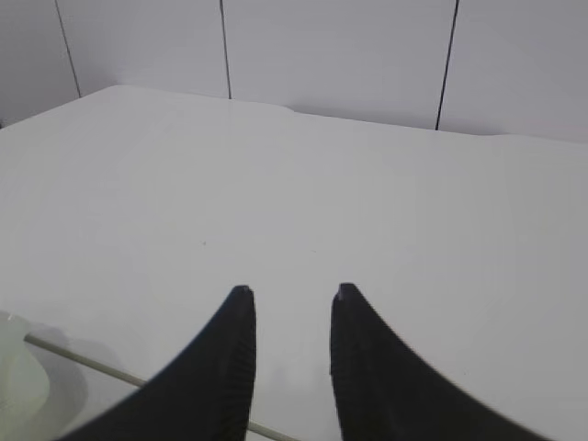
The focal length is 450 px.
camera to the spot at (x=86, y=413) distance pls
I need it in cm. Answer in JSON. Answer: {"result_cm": 31.7}
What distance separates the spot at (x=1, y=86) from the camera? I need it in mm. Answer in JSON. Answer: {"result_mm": 1226}
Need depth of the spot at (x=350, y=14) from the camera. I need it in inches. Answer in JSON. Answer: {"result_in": 28.7}
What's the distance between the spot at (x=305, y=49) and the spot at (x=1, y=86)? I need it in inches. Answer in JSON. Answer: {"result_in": 36.3}
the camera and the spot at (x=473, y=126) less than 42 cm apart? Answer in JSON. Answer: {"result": false}
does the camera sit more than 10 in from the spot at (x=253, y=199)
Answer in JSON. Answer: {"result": true}
